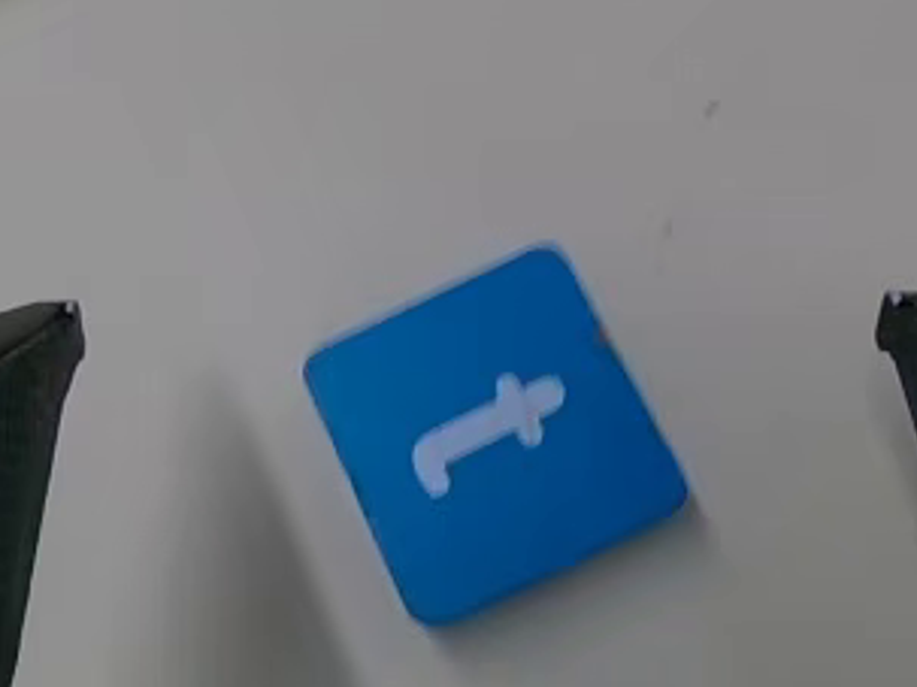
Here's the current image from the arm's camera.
To grasp the small blue block at (x=491, y=431), what opening width is needed? Report lengths in cm. ~3.0 centimeters
what is distance of the small blue block at (x=491, y=431) to the camera
Report lengths in cm. ~12.2 centimeters
